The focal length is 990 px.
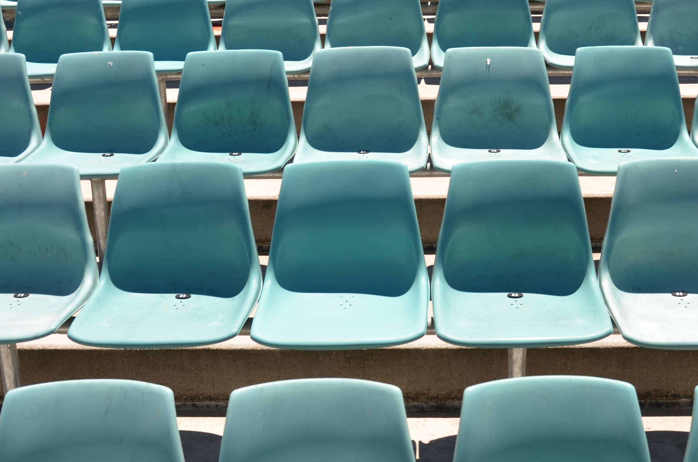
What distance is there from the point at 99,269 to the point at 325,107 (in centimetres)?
90

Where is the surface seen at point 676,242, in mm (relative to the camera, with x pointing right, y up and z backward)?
(907, -34, -2684)

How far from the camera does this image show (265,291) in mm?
2736

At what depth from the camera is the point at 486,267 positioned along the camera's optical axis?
8.90 feet

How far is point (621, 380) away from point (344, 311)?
76 cm

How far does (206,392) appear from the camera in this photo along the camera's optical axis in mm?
2803

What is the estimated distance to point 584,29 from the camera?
3893 millimetres

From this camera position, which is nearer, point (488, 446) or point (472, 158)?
point (488, 446)

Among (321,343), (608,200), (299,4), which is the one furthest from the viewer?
(299,4)

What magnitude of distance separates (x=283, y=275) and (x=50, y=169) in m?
0.72

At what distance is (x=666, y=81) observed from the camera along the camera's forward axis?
3.25 metres

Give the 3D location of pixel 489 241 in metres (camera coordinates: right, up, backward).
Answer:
(0.39, -0.03, -2.70)

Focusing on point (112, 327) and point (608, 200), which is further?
point (608, 200)

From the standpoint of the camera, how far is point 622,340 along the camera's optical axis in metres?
2.67

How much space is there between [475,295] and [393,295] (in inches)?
8.9

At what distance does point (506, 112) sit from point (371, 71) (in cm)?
48

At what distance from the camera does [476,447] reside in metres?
1.89

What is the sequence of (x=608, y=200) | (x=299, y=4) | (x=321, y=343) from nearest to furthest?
(x=321, y=343)
(x=608, y=200)
(x=299, y=4)

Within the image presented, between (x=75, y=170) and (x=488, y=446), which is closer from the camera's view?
(x=488, y=446)

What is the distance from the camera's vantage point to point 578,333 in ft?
7.99

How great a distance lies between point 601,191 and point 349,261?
93 cm

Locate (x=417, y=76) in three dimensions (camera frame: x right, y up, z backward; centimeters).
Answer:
(29, 65, -410)

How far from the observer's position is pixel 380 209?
8.97 feet
